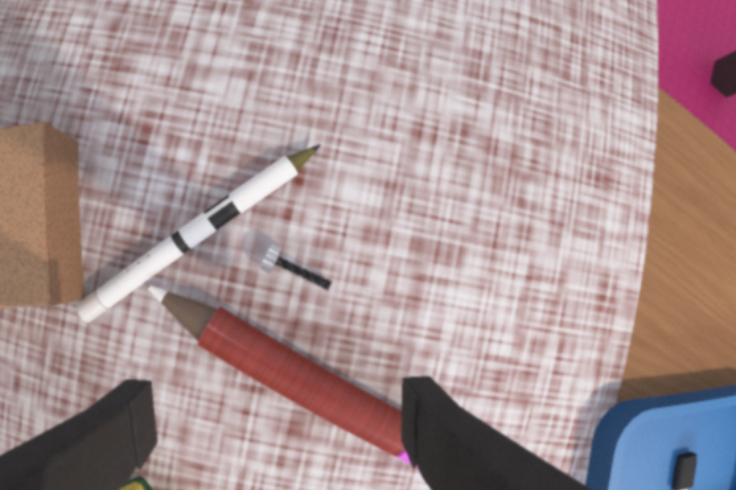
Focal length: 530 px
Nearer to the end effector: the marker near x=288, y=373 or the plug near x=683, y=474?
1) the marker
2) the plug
1
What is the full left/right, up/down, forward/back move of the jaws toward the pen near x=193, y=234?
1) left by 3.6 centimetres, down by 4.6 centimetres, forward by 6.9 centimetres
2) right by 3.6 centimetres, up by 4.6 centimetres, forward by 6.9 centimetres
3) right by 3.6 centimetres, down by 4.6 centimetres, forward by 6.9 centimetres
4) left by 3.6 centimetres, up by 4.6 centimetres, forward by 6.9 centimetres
4
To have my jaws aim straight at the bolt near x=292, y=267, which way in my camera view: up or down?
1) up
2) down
1
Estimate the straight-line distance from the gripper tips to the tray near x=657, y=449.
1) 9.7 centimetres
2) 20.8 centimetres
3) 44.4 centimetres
2
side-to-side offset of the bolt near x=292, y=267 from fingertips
Right by 0.3 centimetres.
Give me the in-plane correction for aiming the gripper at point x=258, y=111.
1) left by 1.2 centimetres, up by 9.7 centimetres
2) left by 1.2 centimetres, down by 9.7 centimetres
1
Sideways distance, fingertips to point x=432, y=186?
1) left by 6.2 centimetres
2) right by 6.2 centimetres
2
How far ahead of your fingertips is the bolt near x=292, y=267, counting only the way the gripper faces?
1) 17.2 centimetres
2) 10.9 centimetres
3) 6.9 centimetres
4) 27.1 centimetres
3
